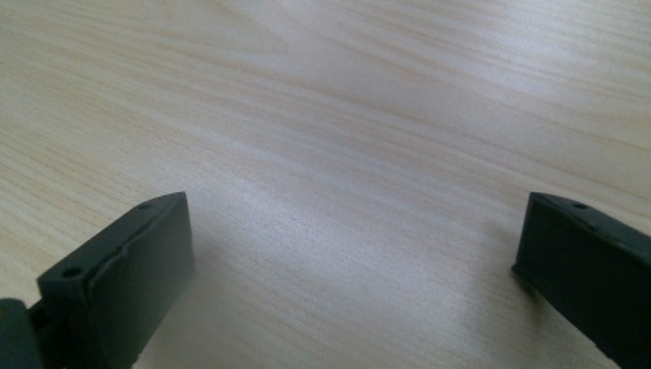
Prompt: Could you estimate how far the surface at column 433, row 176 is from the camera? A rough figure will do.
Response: I'd say 11cm.

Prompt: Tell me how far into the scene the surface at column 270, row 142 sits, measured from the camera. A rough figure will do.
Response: 12cm or so.

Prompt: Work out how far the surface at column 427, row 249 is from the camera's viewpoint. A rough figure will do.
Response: Roughly 10cm.

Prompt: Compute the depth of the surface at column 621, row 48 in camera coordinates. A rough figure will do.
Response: Roughly 13cm.

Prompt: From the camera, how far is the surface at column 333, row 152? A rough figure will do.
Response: 12cm from the camera.

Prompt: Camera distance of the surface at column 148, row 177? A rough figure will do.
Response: The surface at column 148, row 177 sits about 11cm away.

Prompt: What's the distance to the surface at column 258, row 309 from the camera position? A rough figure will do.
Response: The surface at column 258, row 309 sits about 9cm away.

